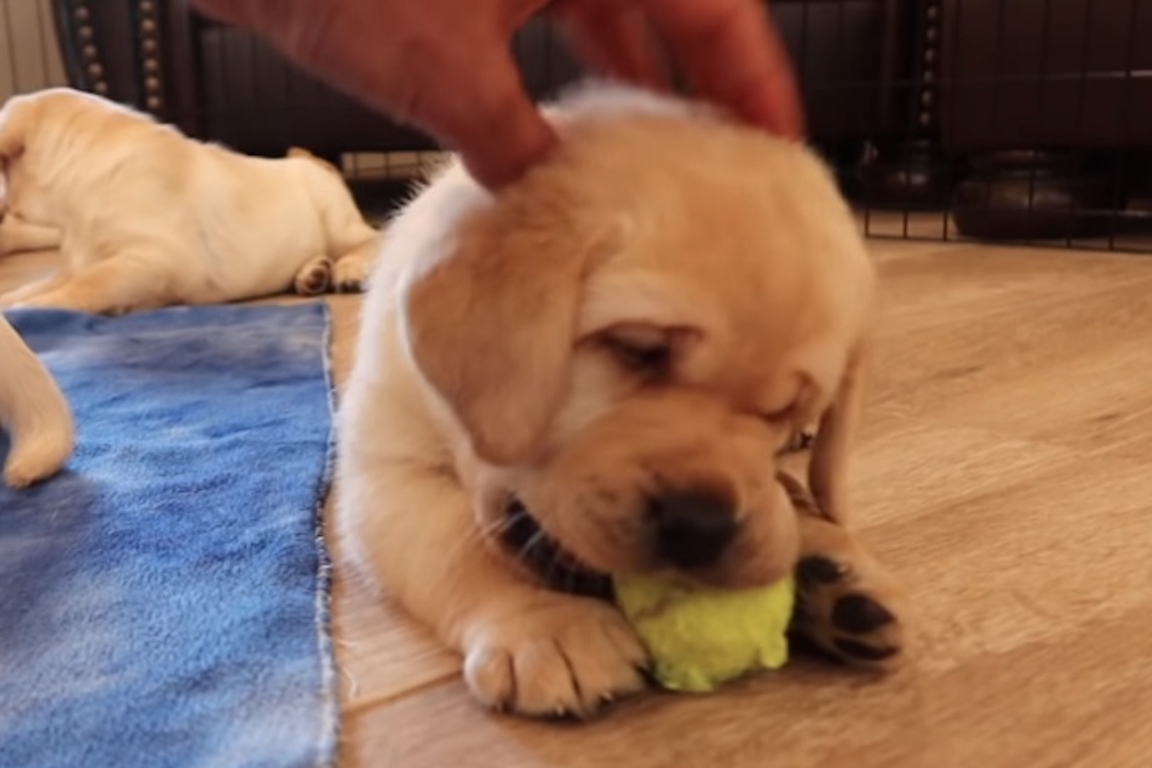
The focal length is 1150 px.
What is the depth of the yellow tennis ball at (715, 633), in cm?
28.4
